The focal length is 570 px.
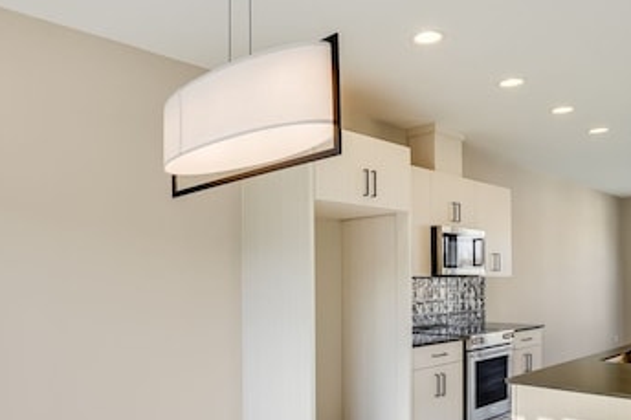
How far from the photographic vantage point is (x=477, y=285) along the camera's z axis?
6002 millimetres

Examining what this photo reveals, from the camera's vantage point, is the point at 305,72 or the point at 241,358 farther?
the point at 241,358

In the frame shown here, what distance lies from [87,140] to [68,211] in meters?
0.43

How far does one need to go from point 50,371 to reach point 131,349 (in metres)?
0.48

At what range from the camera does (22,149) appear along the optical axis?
2976mm

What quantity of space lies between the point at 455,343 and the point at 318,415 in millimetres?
1268

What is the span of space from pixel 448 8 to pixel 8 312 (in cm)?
278

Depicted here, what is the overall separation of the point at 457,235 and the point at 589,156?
8.78ft

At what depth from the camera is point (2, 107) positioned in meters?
2.94

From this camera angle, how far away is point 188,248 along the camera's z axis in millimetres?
3626

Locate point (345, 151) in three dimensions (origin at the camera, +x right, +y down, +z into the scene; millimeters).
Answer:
(189, -372, 3836)

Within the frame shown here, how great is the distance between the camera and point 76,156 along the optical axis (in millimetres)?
3169

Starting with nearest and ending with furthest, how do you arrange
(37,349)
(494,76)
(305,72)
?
(305,72), (37,349), (494,76)

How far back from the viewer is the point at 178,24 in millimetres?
3228

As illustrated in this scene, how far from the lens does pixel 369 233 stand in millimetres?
4431

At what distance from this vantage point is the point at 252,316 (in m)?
3.80

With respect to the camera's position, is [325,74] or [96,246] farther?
[96,246]

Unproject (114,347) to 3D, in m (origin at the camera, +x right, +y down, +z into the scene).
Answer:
(-1.18, 0.81, 3.19)

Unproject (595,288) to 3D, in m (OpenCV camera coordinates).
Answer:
(4.12, 1.20, 8.61)

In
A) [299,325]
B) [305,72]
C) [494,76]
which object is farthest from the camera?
[494,76]

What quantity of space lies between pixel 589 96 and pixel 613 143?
1.81m

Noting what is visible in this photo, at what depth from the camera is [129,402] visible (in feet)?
10.6
